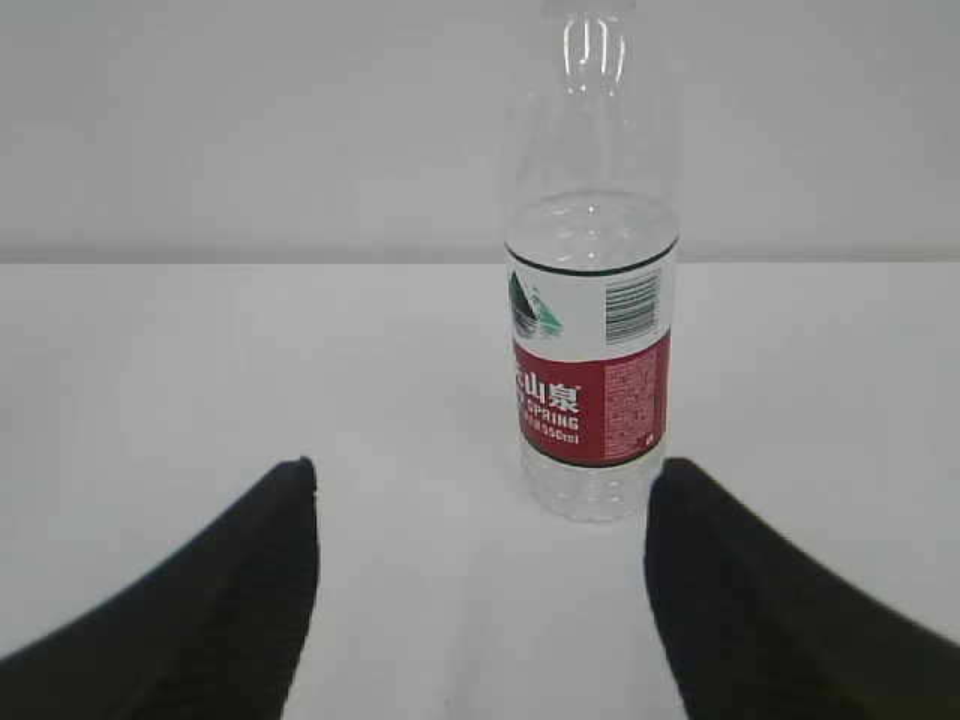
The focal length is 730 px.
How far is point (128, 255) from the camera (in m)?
0.578
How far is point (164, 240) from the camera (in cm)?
56.6
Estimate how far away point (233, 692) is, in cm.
8.4
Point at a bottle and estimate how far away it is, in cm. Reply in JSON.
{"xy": [588, 164], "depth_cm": 48.5}
